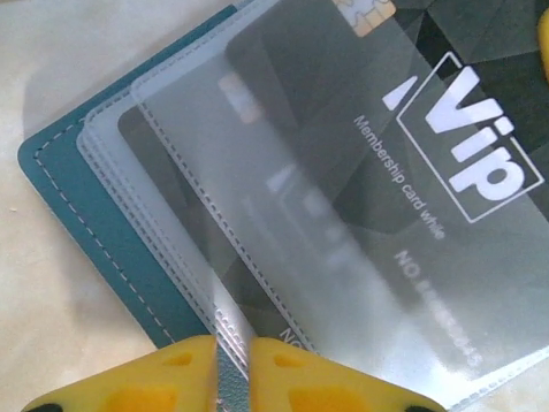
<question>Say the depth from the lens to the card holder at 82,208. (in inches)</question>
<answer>3.5</answer>
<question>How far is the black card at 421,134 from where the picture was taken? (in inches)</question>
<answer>3.5</answer>
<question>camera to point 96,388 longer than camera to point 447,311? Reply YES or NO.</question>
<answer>NO</answer>
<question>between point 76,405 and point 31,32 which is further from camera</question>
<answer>point 31,32</answer>
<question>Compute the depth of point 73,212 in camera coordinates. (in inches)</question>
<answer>3.5</answer>
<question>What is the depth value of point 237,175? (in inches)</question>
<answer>3.5</answer>
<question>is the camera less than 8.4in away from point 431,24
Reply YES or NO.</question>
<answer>YES</answer>
